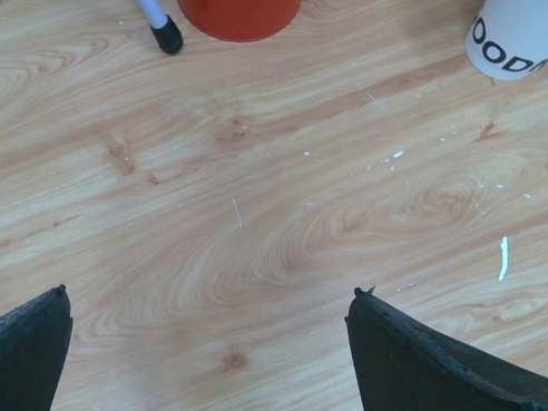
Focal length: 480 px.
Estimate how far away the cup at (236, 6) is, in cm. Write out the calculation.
Physical span: about 9.3 cm
Opposite edges: (180, 6), (299, 6)
Span in the image = 299 - 180 = 119 px
Depth = focal length * physical span / span in the image = 480 * 9.3 / 119 = 37.5 cm
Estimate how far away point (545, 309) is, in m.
0.338
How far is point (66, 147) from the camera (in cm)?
36.0
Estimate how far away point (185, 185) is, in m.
0.355
